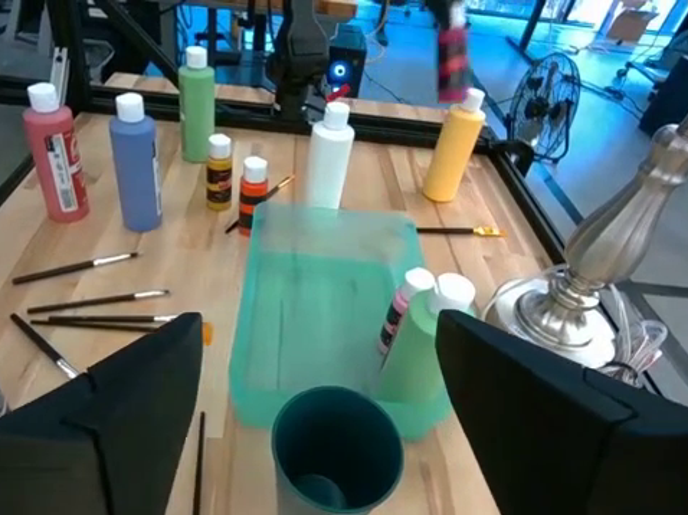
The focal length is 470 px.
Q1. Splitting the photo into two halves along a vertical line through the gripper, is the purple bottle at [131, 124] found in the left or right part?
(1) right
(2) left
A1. 2

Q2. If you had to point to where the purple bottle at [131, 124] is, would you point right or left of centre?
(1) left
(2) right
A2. 1

